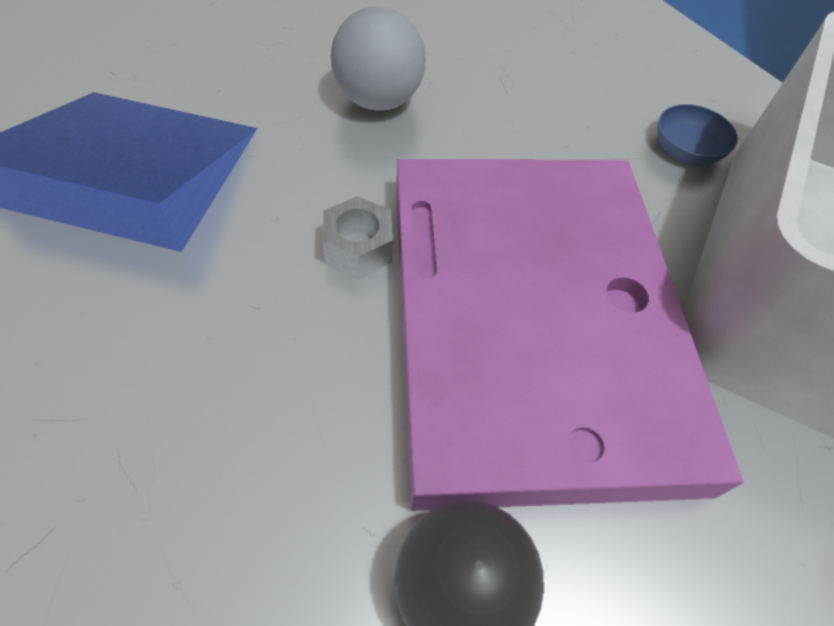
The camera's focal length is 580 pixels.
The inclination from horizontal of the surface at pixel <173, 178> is 20 degrees.
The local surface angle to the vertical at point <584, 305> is 90 degrees.
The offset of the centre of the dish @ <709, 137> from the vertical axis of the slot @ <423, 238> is 220mm.
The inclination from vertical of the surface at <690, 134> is 90 degrees.
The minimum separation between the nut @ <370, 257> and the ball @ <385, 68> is 83mm.
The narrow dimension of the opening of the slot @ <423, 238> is 11mm.
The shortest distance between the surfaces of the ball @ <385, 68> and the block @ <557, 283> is 56mm.
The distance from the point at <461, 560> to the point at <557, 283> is 155mm.
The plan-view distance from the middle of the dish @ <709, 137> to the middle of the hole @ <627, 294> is 168mm.
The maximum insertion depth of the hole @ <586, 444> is 4mm.
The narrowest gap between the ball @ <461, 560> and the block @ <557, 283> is 4mm.
